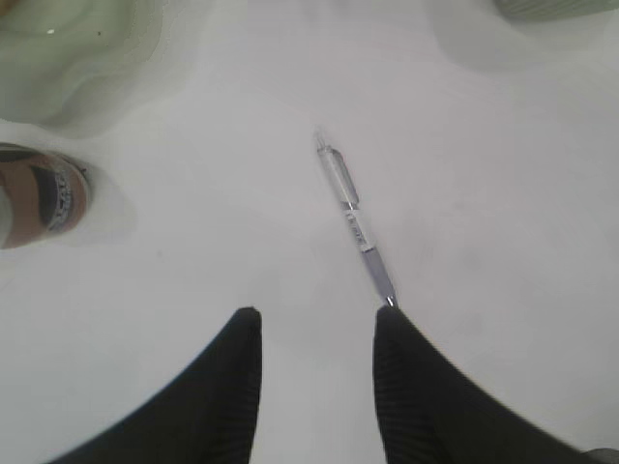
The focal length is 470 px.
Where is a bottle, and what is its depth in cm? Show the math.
Location: (44, 186)
Opposite edges: (44, 152), (44, 237)
Size in pixels = 237 − 152 = 85 px
Actual size ≈ 4.8 cm
Depth = focal length × actual size ÷ size in pixels = 470 × 4.8 ÷ 85 = 26.5 cm
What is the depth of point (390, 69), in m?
0.362
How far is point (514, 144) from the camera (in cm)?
38.2
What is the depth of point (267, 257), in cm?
35.1
